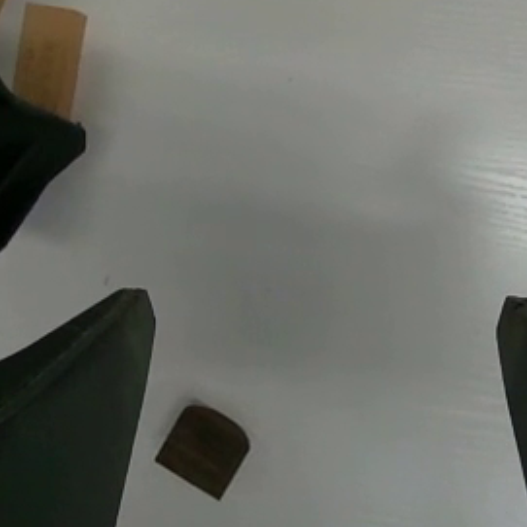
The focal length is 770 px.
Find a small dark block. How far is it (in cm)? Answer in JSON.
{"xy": [205, 450], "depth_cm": 34.6}
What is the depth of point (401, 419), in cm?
35.2
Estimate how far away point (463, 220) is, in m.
0.35
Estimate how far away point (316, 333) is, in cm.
35.6
